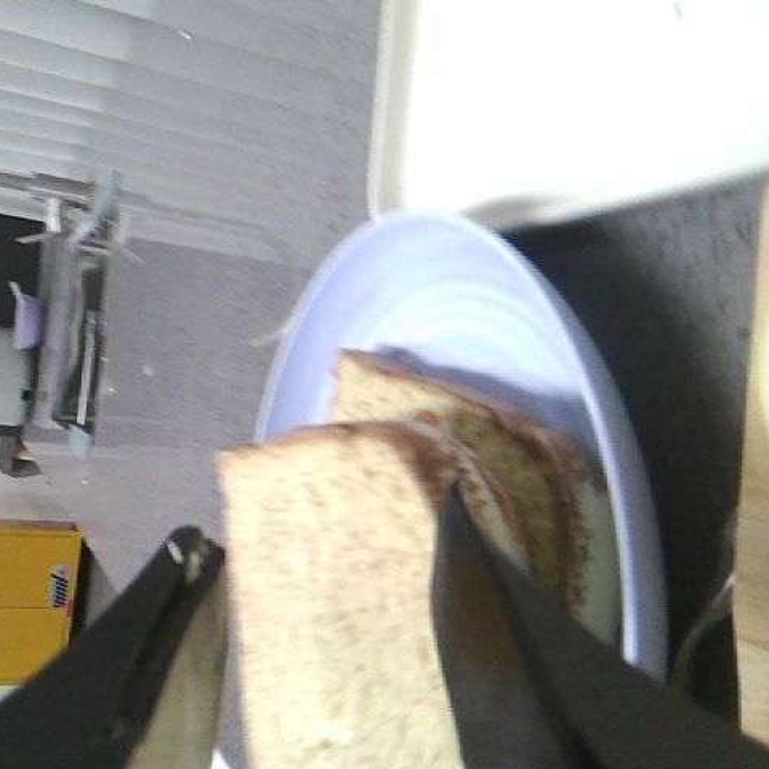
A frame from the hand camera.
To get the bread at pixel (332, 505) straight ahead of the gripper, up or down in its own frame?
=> Down.
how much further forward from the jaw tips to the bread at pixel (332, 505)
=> 74mm.
